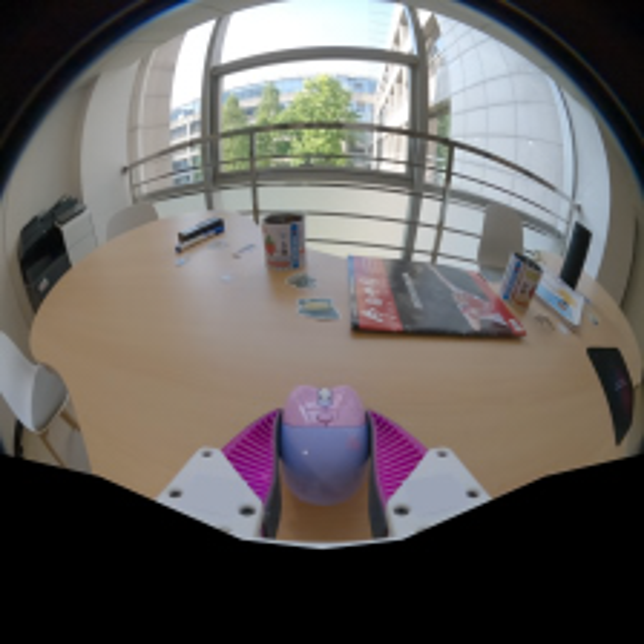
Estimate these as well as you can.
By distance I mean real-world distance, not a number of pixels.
Operator: How far are the point at column 498, row 205 and the point at column 148, row 447 from each other? Tell me briefly.
Robot: Just about 1596 millimeters.
Operator: I'm trying to figure out if the point at column 148, row 447 or the point at column 498, row 205 is closer to the camera. Which? Tell me briefly.
Robot: Pretty sure it's the point at column 148, row 447.
Operator: Can you tell how far the point at column 277, row 176 is from the camera? Tell me briefly.
Robot: Somewhere near 1519 millimeters.
Operator: Estimate the depth separation of the point at column 470, row 386 relative to the point at column 346, row 467. Tell me briefly.
Robot: My estimate is 116 millimeters.
Operator: Compute the norm of the vector from the point at column 470, row 386 to the point at column 294, row 498. Tell me briefly.
Robot: It comes to 208 millimeters.
